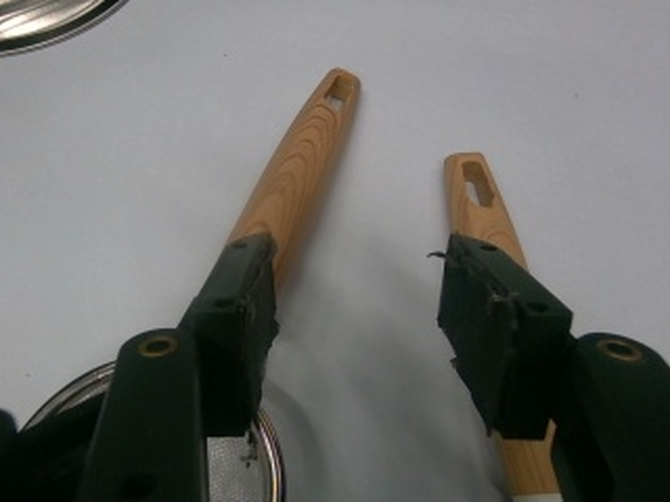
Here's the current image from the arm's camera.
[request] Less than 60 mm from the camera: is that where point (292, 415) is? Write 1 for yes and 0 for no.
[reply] 0
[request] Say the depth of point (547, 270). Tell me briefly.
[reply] 170 mm or so.
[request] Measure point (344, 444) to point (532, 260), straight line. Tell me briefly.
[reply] roughly 95 mm
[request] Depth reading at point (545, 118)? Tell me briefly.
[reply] Somewhere near 203 mm.
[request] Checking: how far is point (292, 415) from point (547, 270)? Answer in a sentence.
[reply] I get 105 mm.
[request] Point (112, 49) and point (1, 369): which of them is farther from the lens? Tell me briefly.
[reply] Probably point (112, 49).
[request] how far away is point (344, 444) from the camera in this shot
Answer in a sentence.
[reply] It's about 141 mm away.
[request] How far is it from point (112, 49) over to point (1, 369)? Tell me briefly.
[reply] Straight line: 157 mm.
